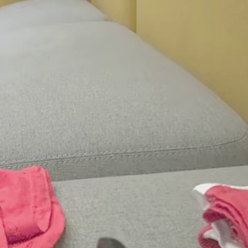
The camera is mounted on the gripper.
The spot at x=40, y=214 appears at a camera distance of 0.302 m.
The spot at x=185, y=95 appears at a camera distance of 0.693 m.
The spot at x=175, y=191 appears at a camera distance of 0.371 m.
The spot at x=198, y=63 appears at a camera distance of 0.930 m.
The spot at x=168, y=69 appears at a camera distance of 0.848 m.
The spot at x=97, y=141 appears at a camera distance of 0.562 m.
